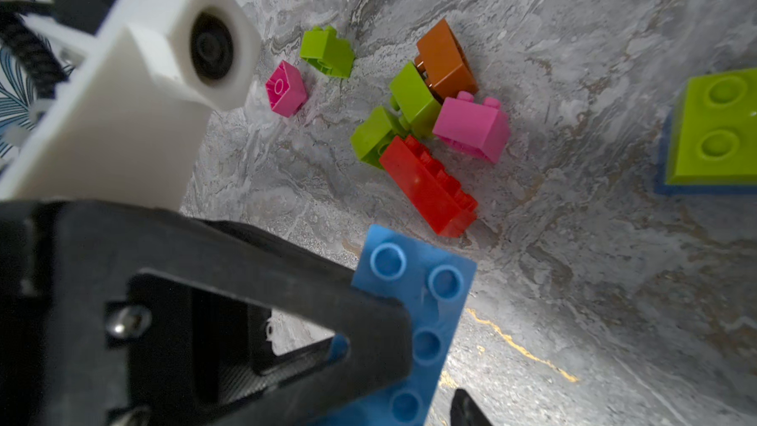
1. To widen the gap between the lime green lego brick located at [325, 52] and the magenta brick located at [471, 125] by nudging only the magenta brick located at [471, 125], which side of the magenta brick located at [471, 125] do you touch, left or right, in the camera's view? Format: JSON
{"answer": "left"}
2. If the image were displayed upside down on a monitor, which of the lime green lego brick located at [325, 52] or the magenta brick located at [471, 125] would a viewer see further up the screen? Format: JSON
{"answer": "the magenta brick"}
3. Of the statements the magenta brick located at [471, 125] is nearer or the lime green lego brick located at [325, 52] is nearer, regarding closeness to the lens, which one is an error? Format: JSON
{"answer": "the lime green lego brick is nearer"}
4. Suppose a person claims the magenta brick located at [471, 125] is farther from the lens than the lime green lego brick located at [325, 52]. Is that person right or wrong? Format: JSON
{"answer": "wrong"}
